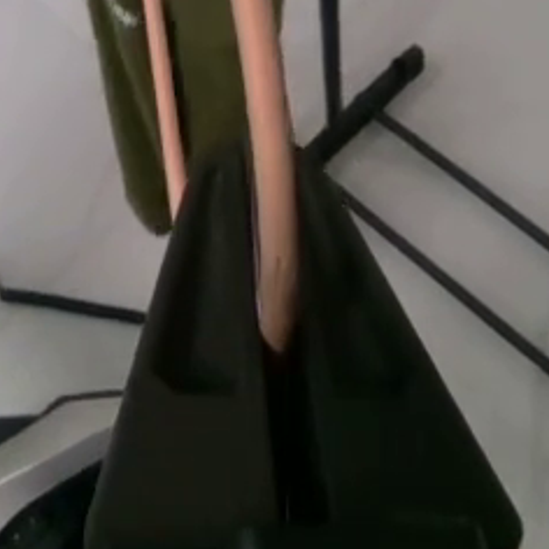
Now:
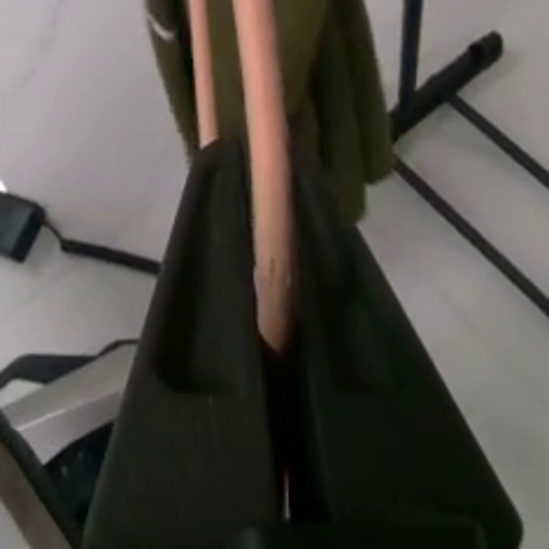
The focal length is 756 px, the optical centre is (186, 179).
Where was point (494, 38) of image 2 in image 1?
[415, 51]
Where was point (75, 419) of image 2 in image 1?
[27, 482]
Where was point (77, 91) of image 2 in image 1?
[5, 134]
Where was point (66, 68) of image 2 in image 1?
out of view
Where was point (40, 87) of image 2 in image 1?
out of view
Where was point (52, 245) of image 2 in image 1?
out of view
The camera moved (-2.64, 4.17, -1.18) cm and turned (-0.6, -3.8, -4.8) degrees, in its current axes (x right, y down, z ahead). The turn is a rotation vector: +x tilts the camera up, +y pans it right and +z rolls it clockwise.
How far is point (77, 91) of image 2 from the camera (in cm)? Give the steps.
In image 1: (5, 134)
Lens distortion: small
Corrected for the turn = (5, 134) rotated by (0.6, 3.8, 4.8) degrees = (62, 114)
Disparity in y = 114 - 91 = 23 px
Pixels from centre = 114 - 179 = -65 px
Depth = (focal length * move down - pixels from centre * move ahead) / disparity = (756 * 4.17 - (-65) * (-1.18)) / 23 = (3152.52 - 76.7) / 23 = 3075.82 / 23 = 133.7 cm
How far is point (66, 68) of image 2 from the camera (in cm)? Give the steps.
In image 1: out of view, so can't triangulate
Estimated depth ≈ 138.5 cm
